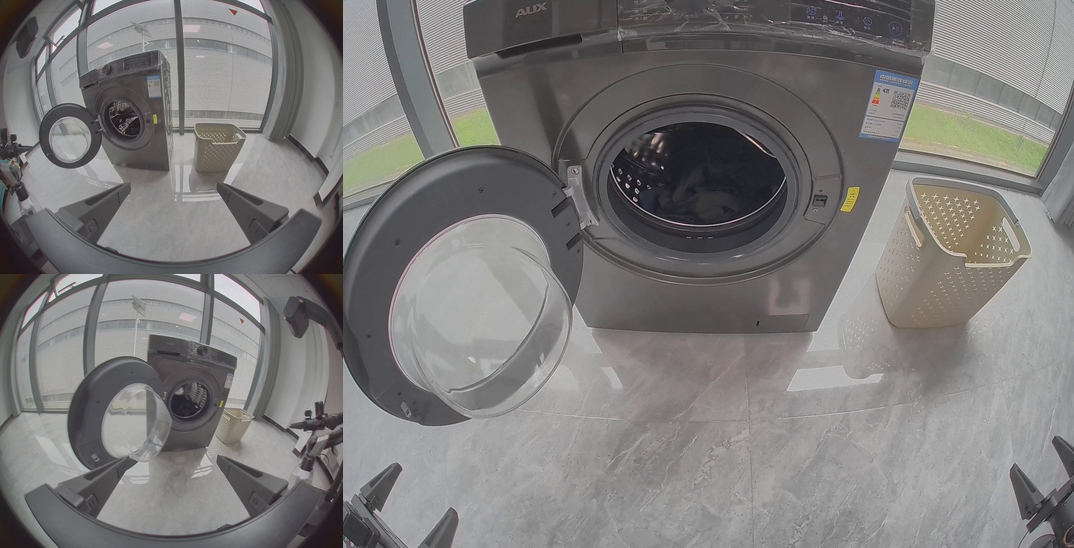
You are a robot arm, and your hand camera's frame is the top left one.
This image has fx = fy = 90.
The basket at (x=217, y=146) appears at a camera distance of 578 mm.
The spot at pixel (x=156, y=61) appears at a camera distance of 351 mm.
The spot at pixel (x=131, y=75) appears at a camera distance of 389 mm.
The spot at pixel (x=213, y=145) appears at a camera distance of 572 mm.
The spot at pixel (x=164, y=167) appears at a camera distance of 737 mm.
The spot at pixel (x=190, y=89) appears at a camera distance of 1053 mm.
